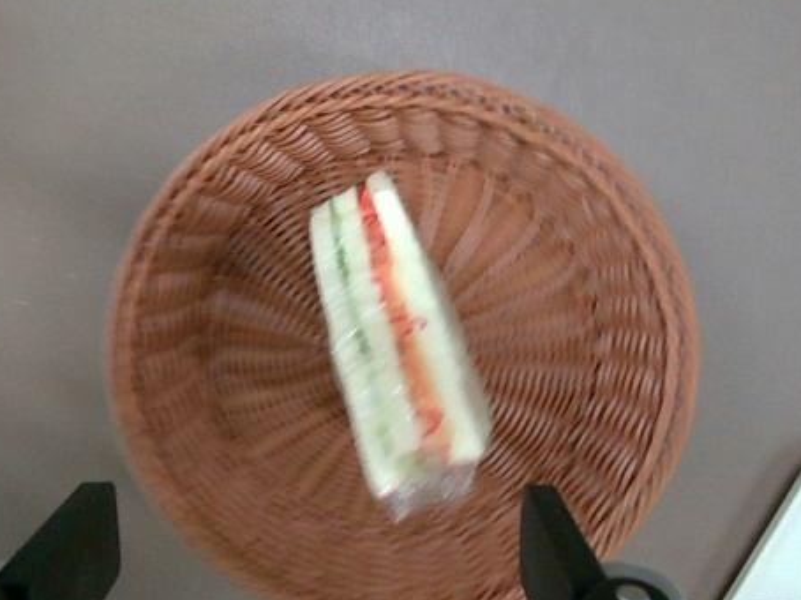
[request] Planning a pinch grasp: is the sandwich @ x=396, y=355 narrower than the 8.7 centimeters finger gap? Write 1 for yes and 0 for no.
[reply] 1
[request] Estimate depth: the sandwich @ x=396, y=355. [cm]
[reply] 28.8
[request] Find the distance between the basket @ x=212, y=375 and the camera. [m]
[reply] 0.387
